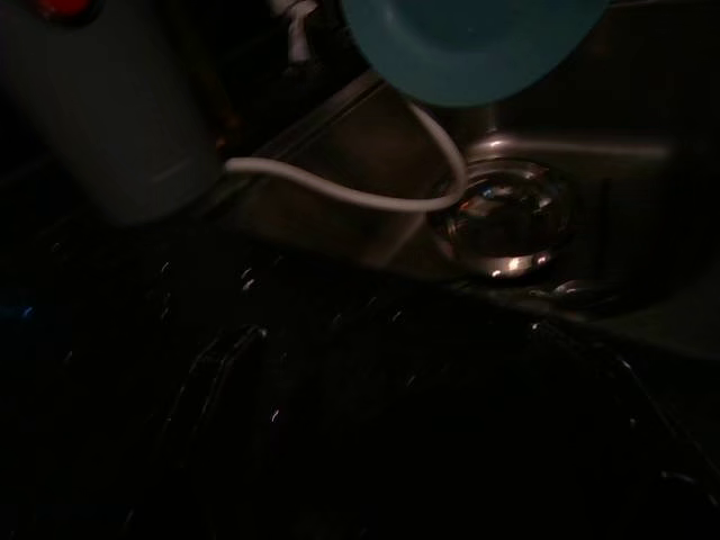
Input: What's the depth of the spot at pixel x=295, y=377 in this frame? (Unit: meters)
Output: Approximately 0.177 meters.
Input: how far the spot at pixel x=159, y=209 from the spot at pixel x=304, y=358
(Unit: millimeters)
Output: Estimated: 216 millimeters.
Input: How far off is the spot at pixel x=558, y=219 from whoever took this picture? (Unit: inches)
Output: Approximately 19.1 inches.
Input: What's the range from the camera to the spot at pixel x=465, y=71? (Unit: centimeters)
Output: That's 31.3 centimeters.
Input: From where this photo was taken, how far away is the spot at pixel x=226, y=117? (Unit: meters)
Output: Around 0.422 meters.
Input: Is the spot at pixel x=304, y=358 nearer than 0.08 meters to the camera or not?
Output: no
